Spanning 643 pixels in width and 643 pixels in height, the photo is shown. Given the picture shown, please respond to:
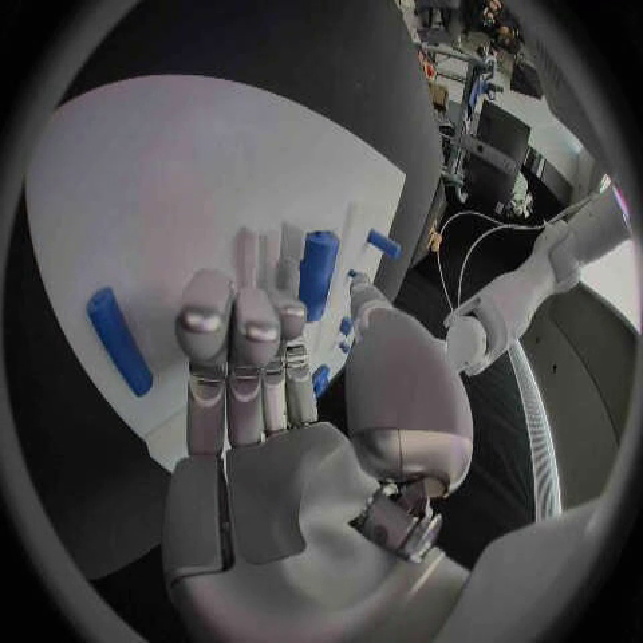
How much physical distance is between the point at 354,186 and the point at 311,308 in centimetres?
10.4

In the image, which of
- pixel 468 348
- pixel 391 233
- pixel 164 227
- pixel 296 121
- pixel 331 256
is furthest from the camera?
pixel 391 233

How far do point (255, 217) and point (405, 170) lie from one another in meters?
0.262

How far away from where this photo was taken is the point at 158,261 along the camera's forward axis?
6.7 centimetres

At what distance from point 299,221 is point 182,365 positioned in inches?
4.65

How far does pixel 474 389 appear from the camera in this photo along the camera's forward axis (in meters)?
1.159

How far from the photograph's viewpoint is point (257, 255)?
10.6cm

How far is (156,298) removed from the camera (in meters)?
0.072

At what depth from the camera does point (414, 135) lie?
19.7cm

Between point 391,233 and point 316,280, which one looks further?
point 391,233

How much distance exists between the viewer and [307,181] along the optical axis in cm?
11.3

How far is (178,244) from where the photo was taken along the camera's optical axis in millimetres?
72

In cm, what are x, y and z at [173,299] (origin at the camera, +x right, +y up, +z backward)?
(-7.9, 1.0, -8.1)

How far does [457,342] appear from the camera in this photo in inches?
10.09

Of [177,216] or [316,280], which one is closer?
[177,216]

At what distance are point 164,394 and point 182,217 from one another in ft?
0.325

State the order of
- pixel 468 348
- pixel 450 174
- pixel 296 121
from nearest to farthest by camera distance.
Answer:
pixel 296 121 < pixel 468 348 < pixel 450 174

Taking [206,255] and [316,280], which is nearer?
[206,255]

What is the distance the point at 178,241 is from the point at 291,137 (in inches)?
3.16

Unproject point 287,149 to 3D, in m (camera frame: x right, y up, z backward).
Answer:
(-0.018, 0.084, -0.090)

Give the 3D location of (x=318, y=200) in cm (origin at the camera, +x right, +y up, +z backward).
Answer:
(0.1, 7.6, -12.9)

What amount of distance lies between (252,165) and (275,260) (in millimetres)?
57

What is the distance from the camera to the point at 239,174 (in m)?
0.078
